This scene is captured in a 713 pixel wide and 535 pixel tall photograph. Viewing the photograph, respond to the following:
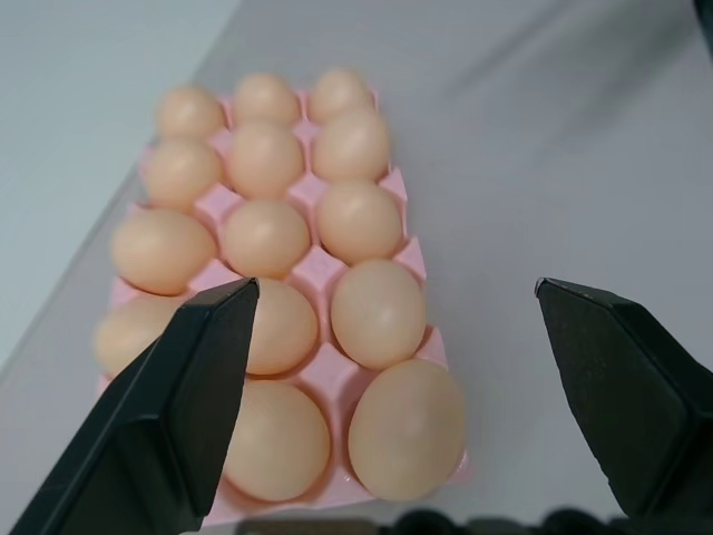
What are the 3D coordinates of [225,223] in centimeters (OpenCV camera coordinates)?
(-6.0, -2.1, 20.0)

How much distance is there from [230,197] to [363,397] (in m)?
0.113

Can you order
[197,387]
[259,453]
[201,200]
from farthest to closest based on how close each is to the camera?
1. [201,200]
2. [259,453]
3. [197,387]

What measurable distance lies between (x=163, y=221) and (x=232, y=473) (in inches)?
4.32

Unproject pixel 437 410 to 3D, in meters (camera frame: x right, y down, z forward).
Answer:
(0.026, 0.047, 0.145)

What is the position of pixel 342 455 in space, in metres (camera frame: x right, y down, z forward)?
(-0.005, 0.065, 0.154)

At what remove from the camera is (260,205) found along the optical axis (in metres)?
0.189

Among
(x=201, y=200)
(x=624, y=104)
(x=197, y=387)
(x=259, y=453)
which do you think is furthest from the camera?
(x=624, y=104)

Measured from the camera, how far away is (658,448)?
6.4cm

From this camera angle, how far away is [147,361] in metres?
0.065

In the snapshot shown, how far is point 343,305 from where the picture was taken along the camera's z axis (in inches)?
6.45

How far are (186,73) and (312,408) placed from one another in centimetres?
29.3

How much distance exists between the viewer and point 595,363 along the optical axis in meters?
0.080

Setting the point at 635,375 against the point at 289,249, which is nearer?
the point at 635,375

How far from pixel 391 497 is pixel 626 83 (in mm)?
302

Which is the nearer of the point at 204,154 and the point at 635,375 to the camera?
the point at 635,375

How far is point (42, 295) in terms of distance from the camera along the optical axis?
0.231 m

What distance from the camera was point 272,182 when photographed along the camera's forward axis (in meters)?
0.216

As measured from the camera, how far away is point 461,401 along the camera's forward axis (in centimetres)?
15.7

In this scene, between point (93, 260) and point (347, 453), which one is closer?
point (347, 453)

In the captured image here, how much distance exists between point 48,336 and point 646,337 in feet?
0.823

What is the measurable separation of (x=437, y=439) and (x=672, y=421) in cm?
8.8

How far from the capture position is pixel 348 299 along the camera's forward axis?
0.536ft
